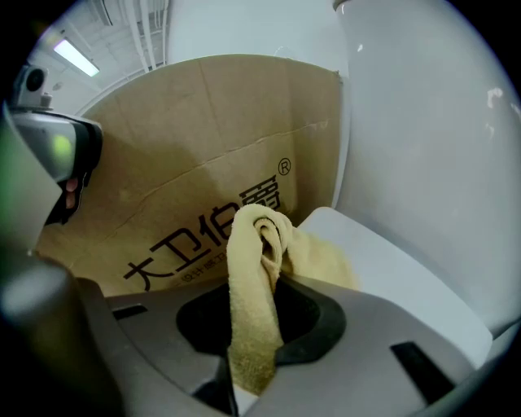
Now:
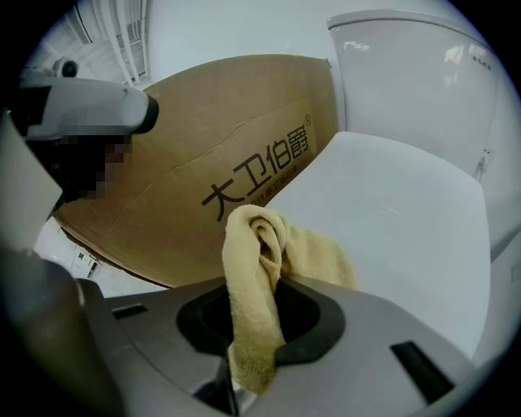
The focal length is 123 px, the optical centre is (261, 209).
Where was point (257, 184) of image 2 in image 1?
[189, 260]
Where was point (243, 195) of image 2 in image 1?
[171, 270]
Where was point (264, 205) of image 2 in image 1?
[204, 276]
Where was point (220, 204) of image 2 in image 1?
[143, 277]
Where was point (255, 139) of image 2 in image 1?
[176, 212]
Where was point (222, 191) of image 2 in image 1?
[142, 268]
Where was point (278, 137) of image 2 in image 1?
[221, 201]
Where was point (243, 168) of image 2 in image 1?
[164, 246]
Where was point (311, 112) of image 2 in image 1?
[293, 155]
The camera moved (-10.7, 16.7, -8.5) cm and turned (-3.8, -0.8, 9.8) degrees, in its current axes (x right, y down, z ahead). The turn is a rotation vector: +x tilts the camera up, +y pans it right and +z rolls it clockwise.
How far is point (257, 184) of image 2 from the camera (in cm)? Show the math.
In image 1: (189, 260)
Lens distortion: too large to triangulate
Depth by eye ≈ 29.9 cm
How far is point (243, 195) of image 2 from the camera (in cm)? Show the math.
In image 1: (171, 270)
Lens distortion: too large to triangulate
Depth by eye ≈ 28.7 cm
